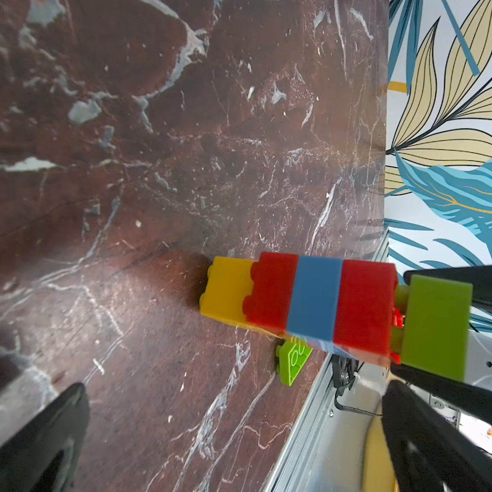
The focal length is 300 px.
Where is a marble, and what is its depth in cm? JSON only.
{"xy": [81, 126], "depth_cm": 11.2}
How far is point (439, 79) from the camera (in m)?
0.56
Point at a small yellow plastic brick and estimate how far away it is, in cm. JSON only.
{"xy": [229, 283], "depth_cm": 15.9}
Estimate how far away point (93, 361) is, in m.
0.12
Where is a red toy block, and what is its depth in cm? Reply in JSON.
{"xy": [264, 306], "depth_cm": 13.8}
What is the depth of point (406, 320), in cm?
11.3
